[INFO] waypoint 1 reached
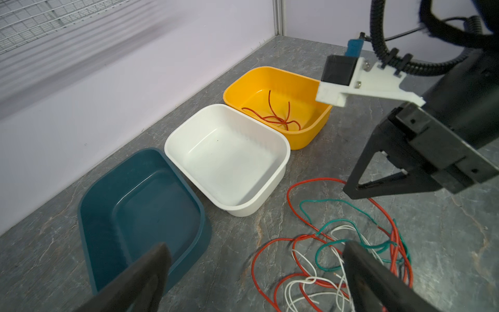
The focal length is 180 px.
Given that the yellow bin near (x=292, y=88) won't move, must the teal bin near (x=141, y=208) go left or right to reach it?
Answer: Right.
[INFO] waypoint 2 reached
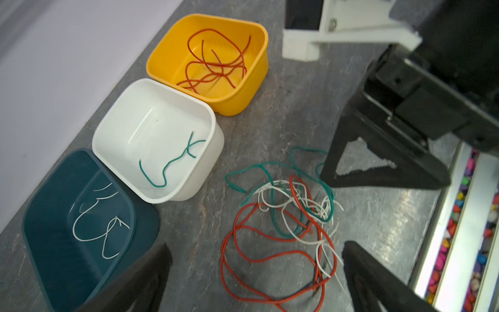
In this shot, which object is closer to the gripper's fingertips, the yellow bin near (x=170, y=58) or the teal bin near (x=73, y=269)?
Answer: The teal bin.
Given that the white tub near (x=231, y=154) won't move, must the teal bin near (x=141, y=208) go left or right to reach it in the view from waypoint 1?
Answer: Right.
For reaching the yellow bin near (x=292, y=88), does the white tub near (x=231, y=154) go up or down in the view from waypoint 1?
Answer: Up.
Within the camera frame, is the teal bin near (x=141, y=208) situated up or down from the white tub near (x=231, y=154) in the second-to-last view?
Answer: Down.
